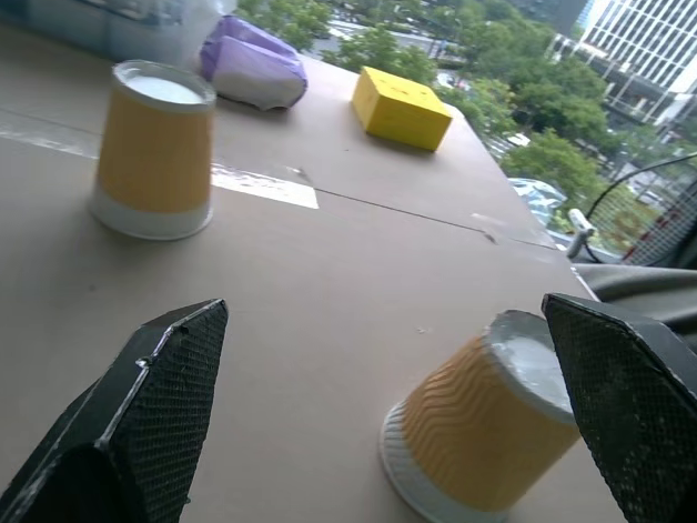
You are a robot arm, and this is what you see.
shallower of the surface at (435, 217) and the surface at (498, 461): surface at (498, 461)
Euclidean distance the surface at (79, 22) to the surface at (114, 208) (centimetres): 26.9
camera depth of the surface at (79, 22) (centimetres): 40.0
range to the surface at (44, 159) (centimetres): 29.4
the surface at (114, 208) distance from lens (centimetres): 25.1
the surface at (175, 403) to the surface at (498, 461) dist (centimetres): 14.5
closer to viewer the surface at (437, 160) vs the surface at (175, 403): surface at (175, 403)
